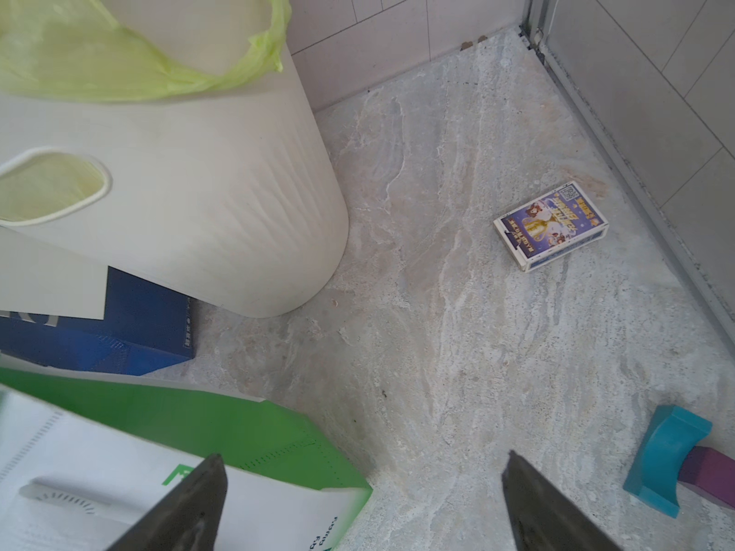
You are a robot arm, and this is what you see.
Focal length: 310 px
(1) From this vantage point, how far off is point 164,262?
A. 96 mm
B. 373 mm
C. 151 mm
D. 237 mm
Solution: D
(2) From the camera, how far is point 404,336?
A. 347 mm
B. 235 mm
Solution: A
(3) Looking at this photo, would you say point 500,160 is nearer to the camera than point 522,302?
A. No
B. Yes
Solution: A
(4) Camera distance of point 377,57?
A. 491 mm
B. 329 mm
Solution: A
